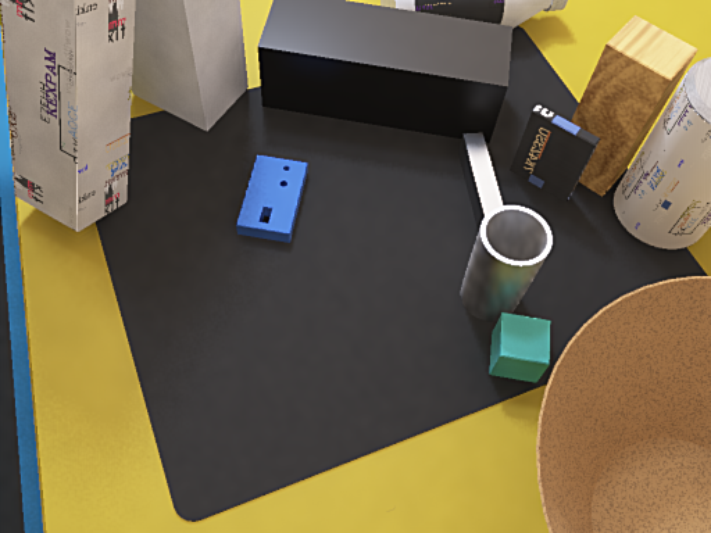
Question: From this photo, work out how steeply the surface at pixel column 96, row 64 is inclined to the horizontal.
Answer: Roughly 90°.

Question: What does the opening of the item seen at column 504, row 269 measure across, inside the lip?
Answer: Roughly 4 cm.

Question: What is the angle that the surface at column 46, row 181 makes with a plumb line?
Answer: Roughly 21°.

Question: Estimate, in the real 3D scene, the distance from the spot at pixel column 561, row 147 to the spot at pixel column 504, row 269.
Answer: Roughly 12 cm.

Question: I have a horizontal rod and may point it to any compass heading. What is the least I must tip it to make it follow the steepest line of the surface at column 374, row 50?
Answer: Roughly 0°.

